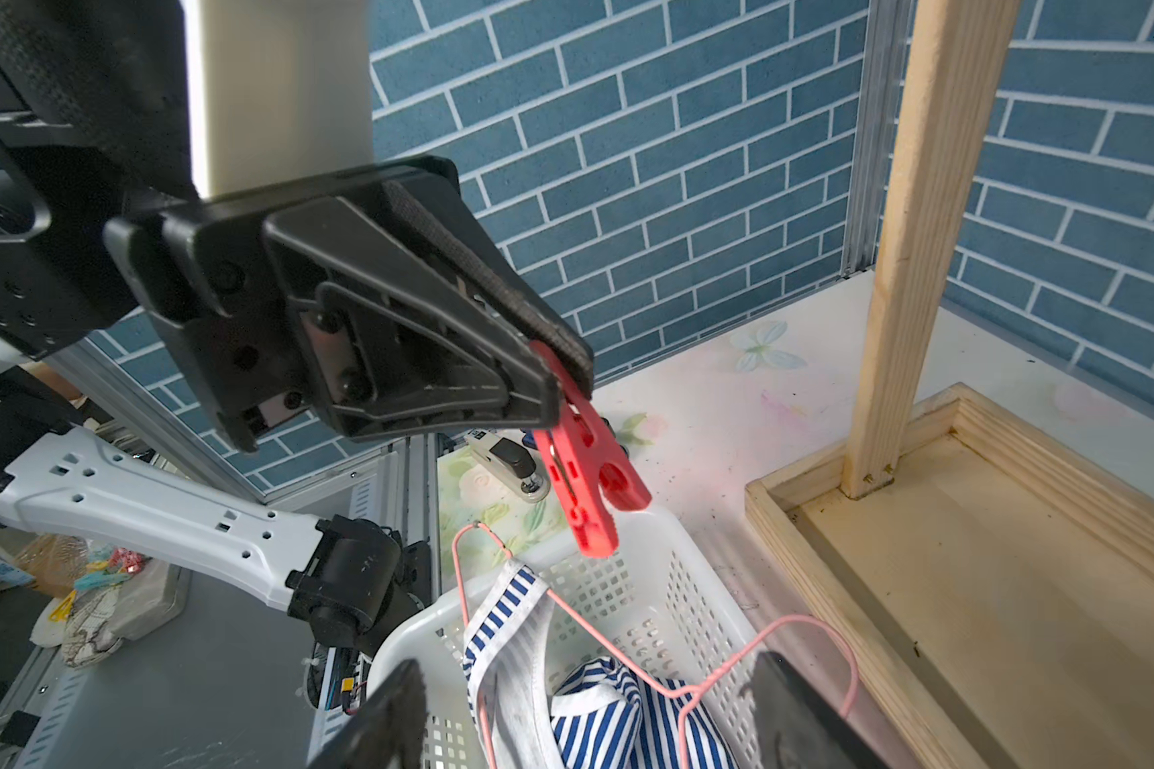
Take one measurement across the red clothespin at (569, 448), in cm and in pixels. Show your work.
Physical size ≈ 1.9 cm
Edges: (543, 461), (610, 429)
Apparent size = sqrt((610 - 543)^2 + (461 - 429)^2) = 74 px
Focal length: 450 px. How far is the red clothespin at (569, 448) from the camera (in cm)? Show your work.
Depth = focal length * physical size / apparent size = 450 * 1.9 / 74 = 11.6 cm
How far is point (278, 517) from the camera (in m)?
0.362
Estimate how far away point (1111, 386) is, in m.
0.474
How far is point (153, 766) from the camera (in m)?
0.449
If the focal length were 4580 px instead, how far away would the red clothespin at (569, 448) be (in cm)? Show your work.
Depth = focal length * physical size / apparent size = 4580 * 1.9 / 74 = 117.6 cm
